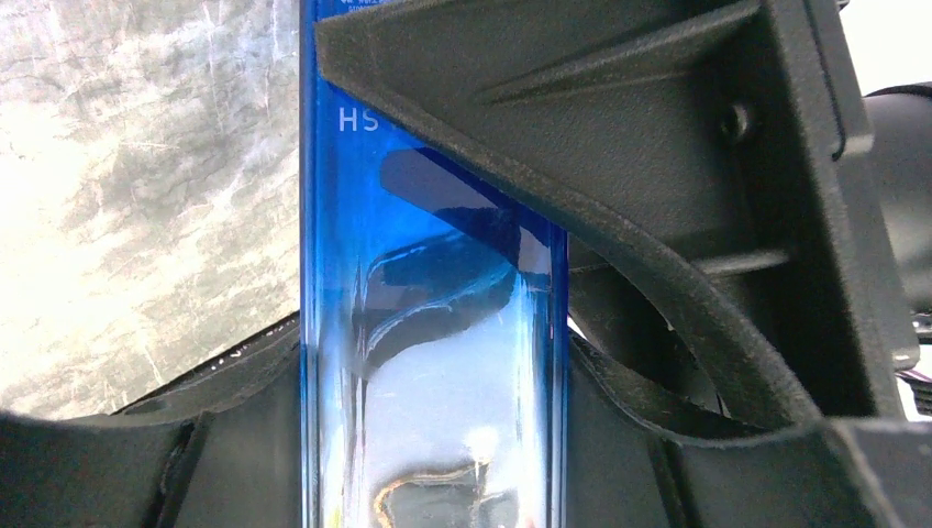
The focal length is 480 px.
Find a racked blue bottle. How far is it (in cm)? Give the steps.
Location: (435, 261)
Opposite edges: (302, 292), (565, 292)
Apparent size = 565 − 302 = 263 px
Real size ≈ 5.7 cm
Depth = focal length × real size ÷ apparent size = 480 × 5.7 ÷ 263 = 10.4 cm
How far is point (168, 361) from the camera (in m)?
0.251
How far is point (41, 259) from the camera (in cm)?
18.6
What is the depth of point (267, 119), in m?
0.226
